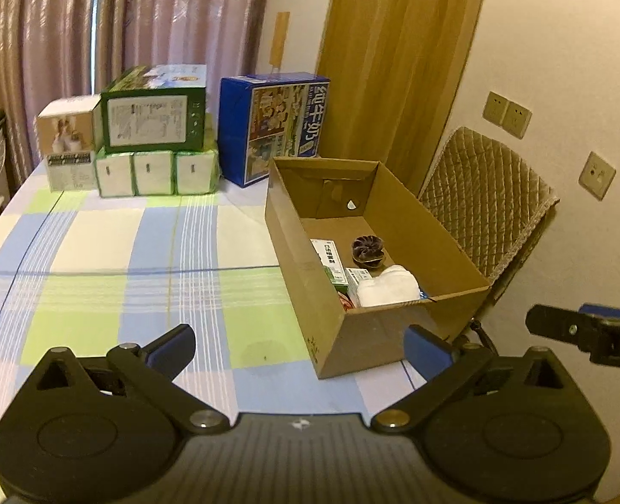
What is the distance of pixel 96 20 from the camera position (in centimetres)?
90.4

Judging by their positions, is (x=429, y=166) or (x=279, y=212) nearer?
(x=279, y=212)

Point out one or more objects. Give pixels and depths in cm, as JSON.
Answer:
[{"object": "tabletop", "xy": [95, 252], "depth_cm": 44.4}]

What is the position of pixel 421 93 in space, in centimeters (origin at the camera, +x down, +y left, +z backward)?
(-49.6, -35.4, -87.1)

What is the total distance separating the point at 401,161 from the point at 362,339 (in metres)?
0.85

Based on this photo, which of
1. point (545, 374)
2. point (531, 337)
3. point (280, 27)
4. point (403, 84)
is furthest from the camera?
point (280, 27)

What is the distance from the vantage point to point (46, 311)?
335 millimetres

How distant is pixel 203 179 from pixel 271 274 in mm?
259

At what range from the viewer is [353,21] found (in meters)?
0.67

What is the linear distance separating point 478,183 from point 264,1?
4.068 ft

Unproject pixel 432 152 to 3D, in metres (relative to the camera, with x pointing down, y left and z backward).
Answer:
(-0.353, -0.439, -1.040)

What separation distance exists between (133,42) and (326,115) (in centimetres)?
107.1

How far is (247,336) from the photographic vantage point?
15.63 inches

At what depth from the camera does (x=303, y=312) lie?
40.2 cm

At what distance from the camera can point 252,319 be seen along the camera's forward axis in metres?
0.42

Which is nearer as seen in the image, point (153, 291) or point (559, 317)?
point (559, 317)

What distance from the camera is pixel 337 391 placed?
1.174ft

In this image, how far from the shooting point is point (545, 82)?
23.06 inches
